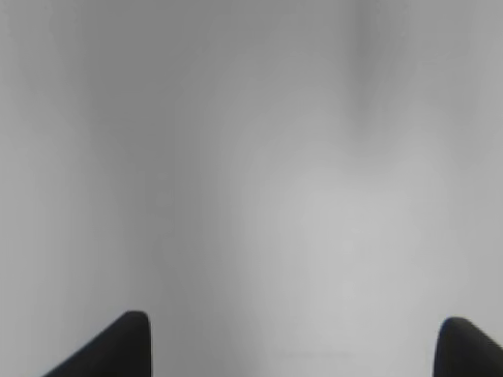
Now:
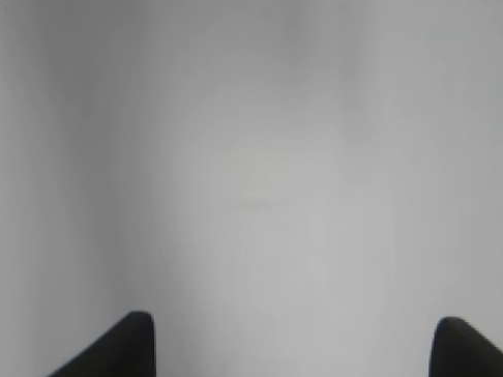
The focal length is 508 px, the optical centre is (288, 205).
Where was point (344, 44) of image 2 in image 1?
[444, 180]
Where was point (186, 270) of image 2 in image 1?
out of view
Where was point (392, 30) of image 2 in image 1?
out of view
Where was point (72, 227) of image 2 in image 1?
hidden
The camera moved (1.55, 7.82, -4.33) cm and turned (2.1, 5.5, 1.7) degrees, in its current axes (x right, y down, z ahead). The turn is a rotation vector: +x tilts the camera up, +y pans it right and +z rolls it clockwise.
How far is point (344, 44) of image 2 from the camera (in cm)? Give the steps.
Same point in image 1: (444, 180)
Lens distortion: small
Corrected for the turn = (444, 180) rotated by (-2.1, -5.5, -1.7) degrees = (391, 195)
Shift in y = 195 - 44 = 151 px
Pixels from centre = 195 - 205 = -10 px
Depth = (focal length * move down - pixels from centre * move ahead) / shift = (508 * 7.82 - (-10) * (-4.33)) / 151 = (3972.56 - 43.3) / 151 = 3929.26 / 151 = 26.0 cm
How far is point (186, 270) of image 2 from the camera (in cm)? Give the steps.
Same point in image 1: out of view, so can't triangulate
Estimated depth: about 28.6 cm
